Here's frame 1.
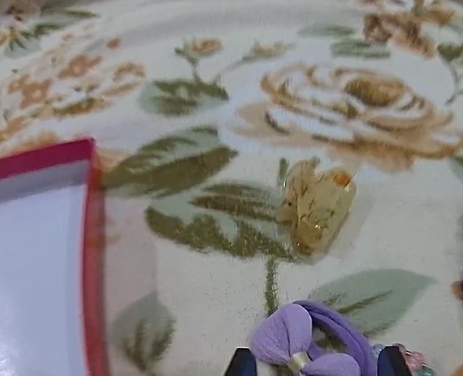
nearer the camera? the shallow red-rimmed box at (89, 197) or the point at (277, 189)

The shallow red-rimmed box at (89, 197) is closest.

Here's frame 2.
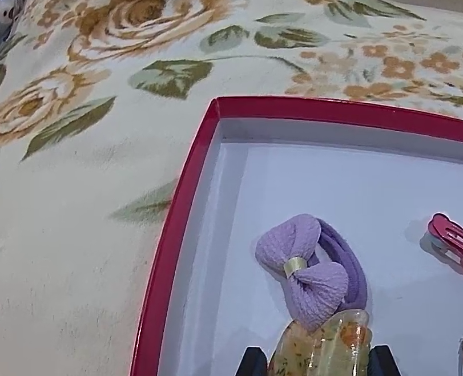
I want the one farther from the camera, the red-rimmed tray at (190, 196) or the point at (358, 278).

The red-rimmed tray at (190, 196) is deeper.

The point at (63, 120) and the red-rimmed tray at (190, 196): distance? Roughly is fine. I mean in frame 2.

Around 21 centimeters, point to point.

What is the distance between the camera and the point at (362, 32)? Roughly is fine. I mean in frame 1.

It's 31 centimeters away.

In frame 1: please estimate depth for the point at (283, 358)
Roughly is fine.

Its depth is about 13 centimeters.

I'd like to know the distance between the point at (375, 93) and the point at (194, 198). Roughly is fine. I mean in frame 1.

It comes to 16 centimeters.

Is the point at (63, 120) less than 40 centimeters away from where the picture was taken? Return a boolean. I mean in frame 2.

true

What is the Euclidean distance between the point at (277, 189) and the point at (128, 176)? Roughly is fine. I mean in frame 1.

Close to 9 centimeters.

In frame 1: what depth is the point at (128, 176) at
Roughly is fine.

20 centimeters, roughly.

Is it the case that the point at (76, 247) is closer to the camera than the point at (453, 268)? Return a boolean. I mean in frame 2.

false

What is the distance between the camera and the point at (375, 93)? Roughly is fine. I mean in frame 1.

I'd say 24 centimeters.

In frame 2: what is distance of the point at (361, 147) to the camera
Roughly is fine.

19 centimeters, roughly.

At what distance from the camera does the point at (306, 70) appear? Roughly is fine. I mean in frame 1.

About 26 centimeters from the camera.

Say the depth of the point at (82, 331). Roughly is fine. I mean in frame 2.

It's 15 centimeters away.

